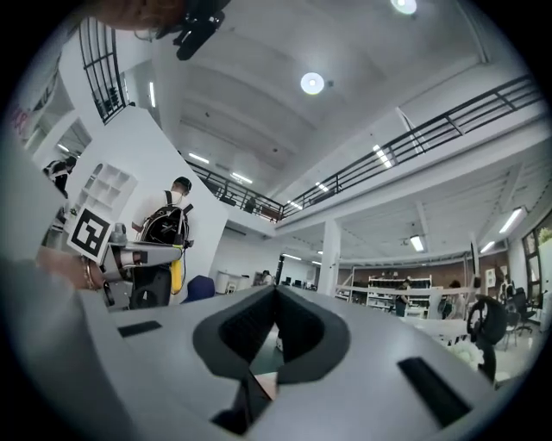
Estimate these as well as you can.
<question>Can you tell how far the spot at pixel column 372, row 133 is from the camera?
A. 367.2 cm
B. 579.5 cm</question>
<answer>A. 367.2 cm</answer>
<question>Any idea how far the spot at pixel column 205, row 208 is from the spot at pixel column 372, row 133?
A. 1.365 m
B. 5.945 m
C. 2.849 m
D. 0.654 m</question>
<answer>B. 5.945 m</answer>
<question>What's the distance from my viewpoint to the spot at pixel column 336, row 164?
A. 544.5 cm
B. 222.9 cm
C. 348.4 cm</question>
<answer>A. 544.5 cm</answer>
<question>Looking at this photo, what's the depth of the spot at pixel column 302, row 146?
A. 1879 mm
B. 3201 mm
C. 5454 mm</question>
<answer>C. 5454 mm</answer>
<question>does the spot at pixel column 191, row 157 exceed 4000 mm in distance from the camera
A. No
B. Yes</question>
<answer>B. Yes</answer>
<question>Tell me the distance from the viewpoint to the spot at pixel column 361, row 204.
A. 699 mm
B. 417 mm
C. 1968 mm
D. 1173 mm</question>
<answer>C. 1968 mm</answer>
